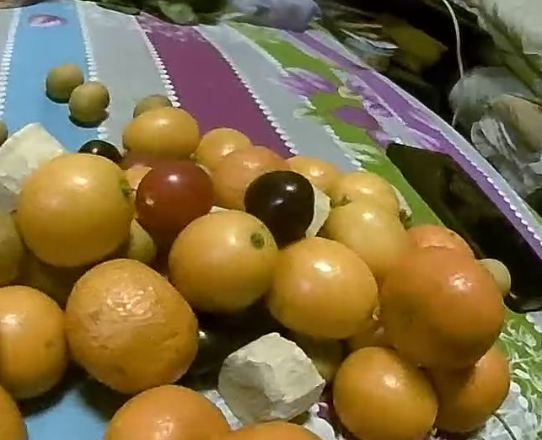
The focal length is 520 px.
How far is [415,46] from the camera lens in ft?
4.545

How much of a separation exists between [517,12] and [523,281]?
1.177 m

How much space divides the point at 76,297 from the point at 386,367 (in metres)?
0.106

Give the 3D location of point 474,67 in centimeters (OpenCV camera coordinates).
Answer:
(59.3, -48.3, 143.1)

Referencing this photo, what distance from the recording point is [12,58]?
0.348m

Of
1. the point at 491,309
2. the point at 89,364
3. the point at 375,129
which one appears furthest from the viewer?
the point at 375,129

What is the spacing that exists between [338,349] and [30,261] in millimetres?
112

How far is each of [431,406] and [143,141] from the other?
0.190 metres

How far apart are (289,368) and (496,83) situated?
1.392 meters

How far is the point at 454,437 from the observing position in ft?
0.618

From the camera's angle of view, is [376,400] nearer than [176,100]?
Yes

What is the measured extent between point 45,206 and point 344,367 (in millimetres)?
114

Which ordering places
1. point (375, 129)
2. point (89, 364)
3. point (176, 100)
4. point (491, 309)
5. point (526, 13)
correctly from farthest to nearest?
point (526, 13) → point (375, 129) → point (176, 100) → point (491, 309) → point (89, 364)

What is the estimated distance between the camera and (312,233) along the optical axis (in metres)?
0.197

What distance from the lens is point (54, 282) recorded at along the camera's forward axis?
0.154 m

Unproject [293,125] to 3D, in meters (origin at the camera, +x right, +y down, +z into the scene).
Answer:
(0.016, -0.069, 0.371)

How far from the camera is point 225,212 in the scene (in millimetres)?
166

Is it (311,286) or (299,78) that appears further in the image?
(299,78)

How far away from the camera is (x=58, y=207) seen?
0.142m

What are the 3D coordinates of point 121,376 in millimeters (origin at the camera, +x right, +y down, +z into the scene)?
(-42, 42, 134)

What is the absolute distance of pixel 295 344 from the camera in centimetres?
18.0

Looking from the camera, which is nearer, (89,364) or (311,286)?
(89,364)

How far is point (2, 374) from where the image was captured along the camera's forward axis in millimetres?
127
